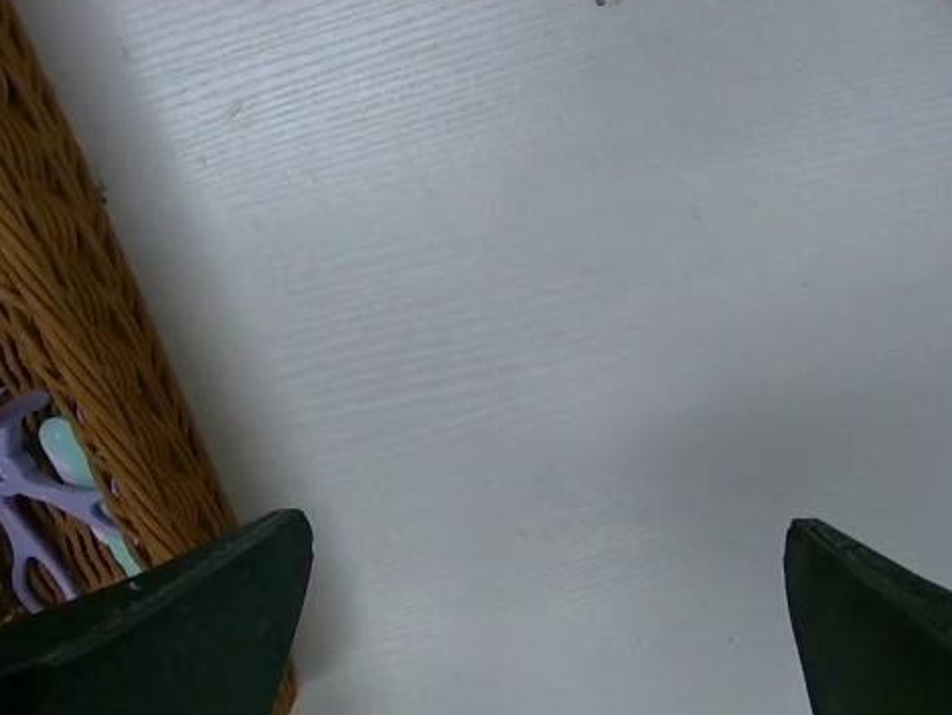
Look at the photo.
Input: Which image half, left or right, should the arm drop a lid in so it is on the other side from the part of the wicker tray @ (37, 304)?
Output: right
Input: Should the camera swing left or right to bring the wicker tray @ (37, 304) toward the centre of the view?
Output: left
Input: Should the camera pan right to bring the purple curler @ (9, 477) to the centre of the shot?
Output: no
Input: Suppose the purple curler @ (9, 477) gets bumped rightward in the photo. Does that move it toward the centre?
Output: yes
